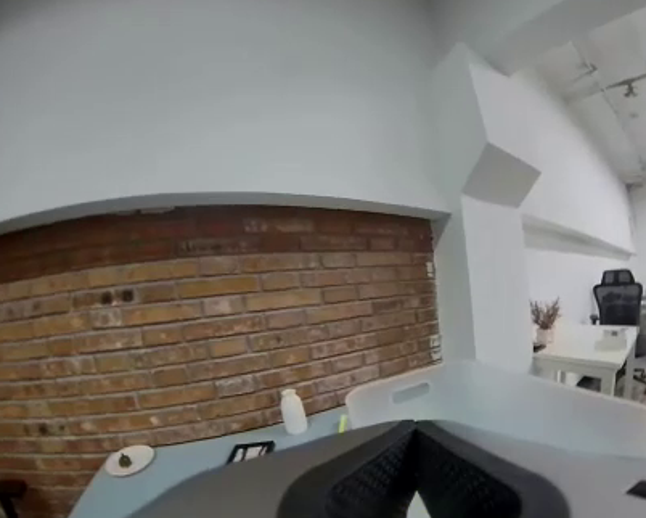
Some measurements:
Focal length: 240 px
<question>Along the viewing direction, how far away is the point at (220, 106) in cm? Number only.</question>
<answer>67.0</answer>
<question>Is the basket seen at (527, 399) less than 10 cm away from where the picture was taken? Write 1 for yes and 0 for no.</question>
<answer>0</answer>
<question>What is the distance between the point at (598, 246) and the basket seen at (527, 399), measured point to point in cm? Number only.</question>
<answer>269.4</answer>
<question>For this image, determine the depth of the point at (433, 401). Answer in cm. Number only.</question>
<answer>35.0</answer>
